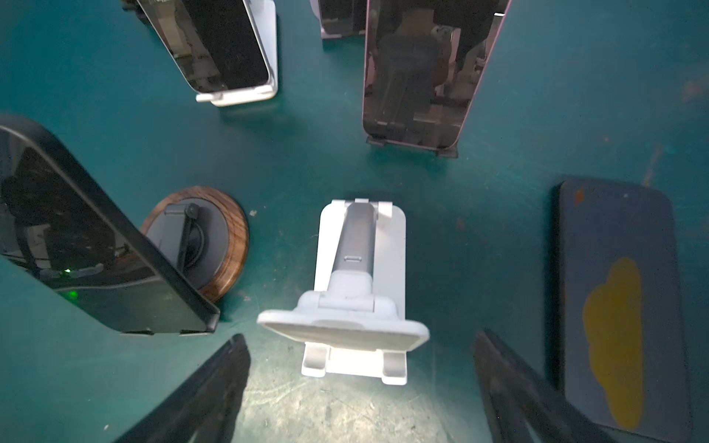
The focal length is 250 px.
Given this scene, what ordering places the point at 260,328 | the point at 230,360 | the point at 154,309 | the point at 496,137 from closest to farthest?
the point at 230,360 → the point at 154,309 → the point at 260,328 → the point at 496,137

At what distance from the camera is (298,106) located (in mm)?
232

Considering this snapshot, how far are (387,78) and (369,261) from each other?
109 millimetres

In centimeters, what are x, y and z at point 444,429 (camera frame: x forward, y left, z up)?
(16.0, -5.6, -13.6)

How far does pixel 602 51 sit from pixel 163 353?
0.43 m

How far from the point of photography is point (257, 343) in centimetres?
18.3

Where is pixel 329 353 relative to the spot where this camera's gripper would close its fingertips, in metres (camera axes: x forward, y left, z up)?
(0.075, 0.017, -0.045)

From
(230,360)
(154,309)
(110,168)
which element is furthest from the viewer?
(110,168)

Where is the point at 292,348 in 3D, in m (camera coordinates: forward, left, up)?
(0.180, 0.046, -0.098)

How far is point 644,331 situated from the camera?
161 mm

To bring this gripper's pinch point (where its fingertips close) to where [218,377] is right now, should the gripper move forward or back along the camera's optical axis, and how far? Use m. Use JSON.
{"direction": "back", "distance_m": 0.018}

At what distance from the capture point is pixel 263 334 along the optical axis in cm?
18.5

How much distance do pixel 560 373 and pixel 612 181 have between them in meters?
0.14

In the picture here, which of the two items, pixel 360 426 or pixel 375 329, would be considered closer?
pixel 375 329

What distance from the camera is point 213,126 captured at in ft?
0.77

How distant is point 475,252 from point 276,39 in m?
0.26

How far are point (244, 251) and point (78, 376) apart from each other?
15.0 centimetres

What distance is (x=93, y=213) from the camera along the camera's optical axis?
0.349 ft

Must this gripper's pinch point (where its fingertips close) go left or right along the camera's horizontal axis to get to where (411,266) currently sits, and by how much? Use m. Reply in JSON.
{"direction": "right", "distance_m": 0.042}

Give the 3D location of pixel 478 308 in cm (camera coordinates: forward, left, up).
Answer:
(17.6, -8.6, -6.9)

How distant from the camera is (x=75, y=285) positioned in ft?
0.46

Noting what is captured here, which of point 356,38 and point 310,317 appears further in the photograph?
point 356,38

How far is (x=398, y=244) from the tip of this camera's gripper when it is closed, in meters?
0.10

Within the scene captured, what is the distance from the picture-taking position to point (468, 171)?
202 millimetres

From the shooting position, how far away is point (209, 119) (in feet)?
0.78

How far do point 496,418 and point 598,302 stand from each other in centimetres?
14.3
